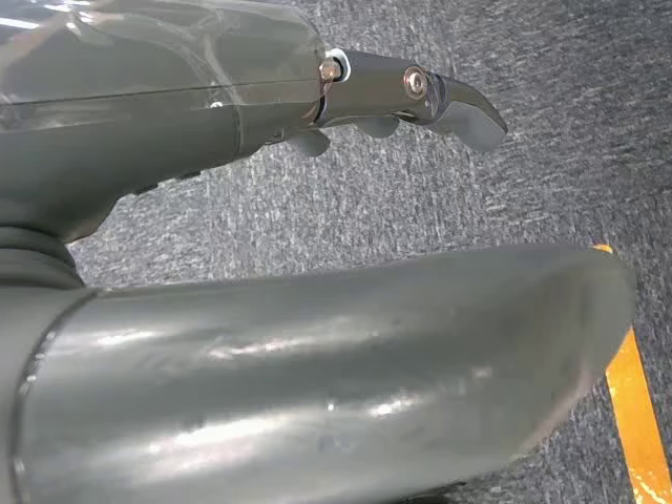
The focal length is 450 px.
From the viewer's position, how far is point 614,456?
43.9 cm

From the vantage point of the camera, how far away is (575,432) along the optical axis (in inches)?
17.99

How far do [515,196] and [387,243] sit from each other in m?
0.165

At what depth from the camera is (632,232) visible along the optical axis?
18.37 inches

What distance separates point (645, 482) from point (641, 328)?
155 mm

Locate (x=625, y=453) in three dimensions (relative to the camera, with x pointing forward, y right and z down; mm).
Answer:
(436, 299, 208)

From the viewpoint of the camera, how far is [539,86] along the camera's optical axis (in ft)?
1.754

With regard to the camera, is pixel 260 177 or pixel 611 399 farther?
pixel 260 177

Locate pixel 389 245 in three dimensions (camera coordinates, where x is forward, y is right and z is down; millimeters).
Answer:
(572, 68, -8)

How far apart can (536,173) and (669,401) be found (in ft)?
0.924

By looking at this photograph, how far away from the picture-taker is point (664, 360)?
0.434 m

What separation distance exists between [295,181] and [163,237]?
207 millimetres

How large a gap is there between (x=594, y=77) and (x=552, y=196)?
0.154 meters

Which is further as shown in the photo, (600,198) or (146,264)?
(146,264)

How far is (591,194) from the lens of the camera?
1.609 feet

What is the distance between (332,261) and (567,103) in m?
0.349

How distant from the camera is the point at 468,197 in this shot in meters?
0.545

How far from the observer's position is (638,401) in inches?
17.19

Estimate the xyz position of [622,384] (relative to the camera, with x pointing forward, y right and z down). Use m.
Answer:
(0.446, 0.301, 0.140)

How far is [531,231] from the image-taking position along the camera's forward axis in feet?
1.674
